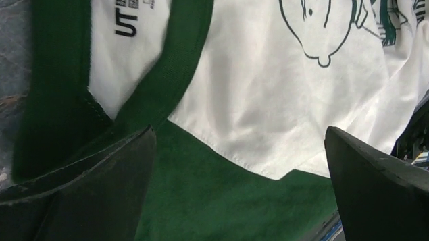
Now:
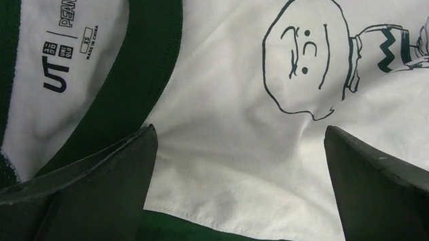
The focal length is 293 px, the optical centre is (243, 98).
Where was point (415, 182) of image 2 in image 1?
on the gripper
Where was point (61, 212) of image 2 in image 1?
on the gripper
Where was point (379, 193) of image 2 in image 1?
on the gripper
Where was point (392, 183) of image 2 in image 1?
on the gripper
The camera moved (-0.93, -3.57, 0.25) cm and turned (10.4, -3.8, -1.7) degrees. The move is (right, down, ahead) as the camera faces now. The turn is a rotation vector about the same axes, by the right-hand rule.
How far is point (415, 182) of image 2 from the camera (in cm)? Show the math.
Match in image 1: it moves with the camera, so can't triangulate
Depth ≈ 7.9 cm
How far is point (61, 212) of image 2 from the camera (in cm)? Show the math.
Match in image 1: it moves with the camera, so can't triangulate
Depth ≈ 7.1 cm
